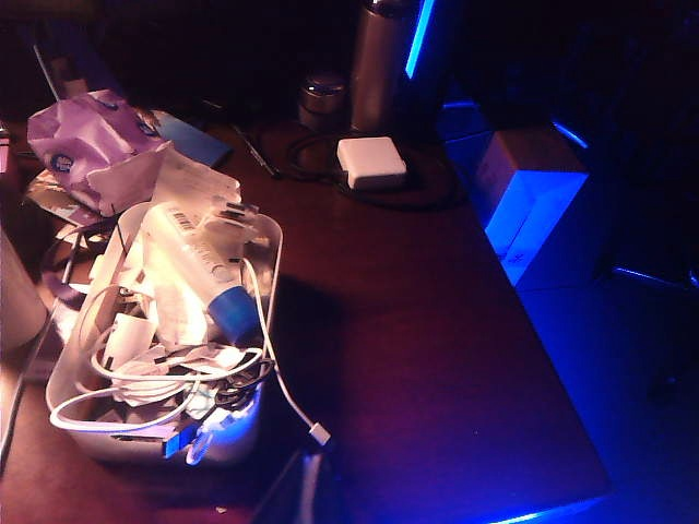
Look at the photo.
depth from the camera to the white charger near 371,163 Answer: ~66.3 centimetres
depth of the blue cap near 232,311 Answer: ~43.0 centimetres
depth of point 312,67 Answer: ~74.8 centimetres
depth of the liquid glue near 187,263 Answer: ~44.5 centimetres
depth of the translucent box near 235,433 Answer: ~37.3 centimetres
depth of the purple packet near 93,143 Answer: ~51.9 centimetres
